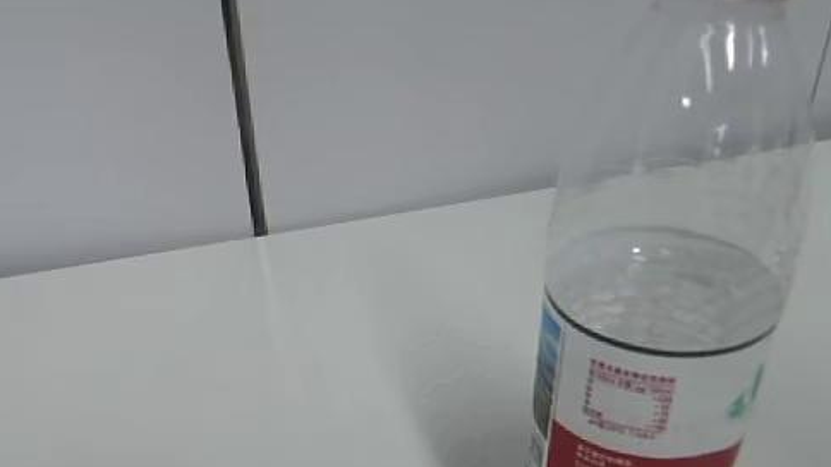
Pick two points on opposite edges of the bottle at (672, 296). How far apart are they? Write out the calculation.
Real size ≈ 5.8 cm
Endpoints: (547, 270), (777, 318)
Size in the image = √((777 - 547)² + (318 - 270)²) = 235 px
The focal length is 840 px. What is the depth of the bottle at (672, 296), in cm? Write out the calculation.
Depth = focal length · real size / size in the image = 840 · 5.8 / 235 = 20.7 cm
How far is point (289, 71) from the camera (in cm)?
45.9
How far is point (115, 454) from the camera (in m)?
0.348
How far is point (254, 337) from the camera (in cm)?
41.6
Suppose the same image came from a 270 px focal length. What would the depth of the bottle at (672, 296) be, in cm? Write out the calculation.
Depth = focal length · real size / size in the image = 270 · 5.8 / 235 = 6.7 cm
